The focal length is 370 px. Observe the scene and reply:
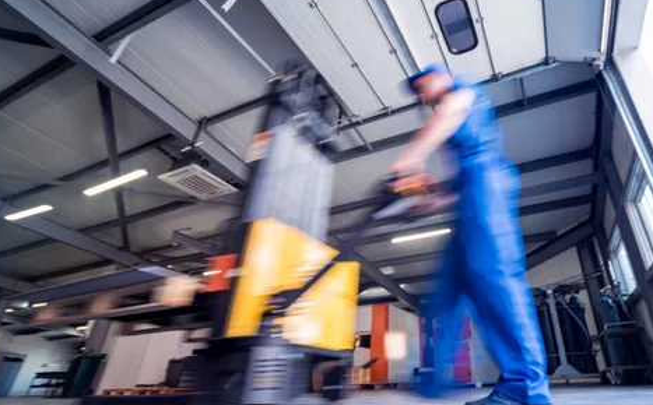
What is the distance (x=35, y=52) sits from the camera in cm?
474

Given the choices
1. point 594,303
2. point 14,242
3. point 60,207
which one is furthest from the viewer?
point 14,242

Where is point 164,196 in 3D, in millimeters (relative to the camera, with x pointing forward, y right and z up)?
(7271, -3044, 125)

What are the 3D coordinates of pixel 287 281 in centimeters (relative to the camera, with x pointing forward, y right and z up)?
(218, -22, -46)

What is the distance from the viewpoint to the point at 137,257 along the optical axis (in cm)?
965

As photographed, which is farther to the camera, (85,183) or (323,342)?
(85,183)

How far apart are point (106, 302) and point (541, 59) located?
14.7 ft

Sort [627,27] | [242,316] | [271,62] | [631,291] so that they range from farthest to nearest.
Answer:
[631,291] > [271,62] > [627,27] > [242,316]

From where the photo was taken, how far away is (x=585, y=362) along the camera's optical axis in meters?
5.52

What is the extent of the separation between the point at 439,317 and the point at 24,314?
20177 millimetres

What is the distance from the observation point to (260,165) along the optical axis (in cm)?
256

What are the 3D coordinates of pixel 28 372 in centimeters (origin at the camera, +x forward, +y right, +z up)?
(1638, -1215, -699)

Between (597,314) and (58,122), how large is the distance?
31.7 feet

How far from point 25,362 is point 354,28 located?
19681mm

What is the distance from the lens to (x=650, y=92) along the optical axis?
3035 mm

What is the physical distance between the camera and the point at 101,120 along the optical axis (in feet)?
19.0

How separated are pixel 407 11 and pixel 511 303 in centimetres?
288

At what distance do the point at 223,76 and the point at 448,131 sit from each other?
12.4ft

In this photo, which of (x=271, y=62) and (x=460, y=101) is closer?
(x=460, y=101)

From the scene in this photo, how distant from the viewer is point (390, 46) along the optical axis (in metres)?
3.55

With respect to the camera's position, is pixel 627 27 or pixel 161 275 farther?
pixel 627 27

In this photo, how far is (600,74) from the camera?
3.60 m

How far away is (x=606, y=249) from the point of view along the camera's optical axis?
6.58 meters
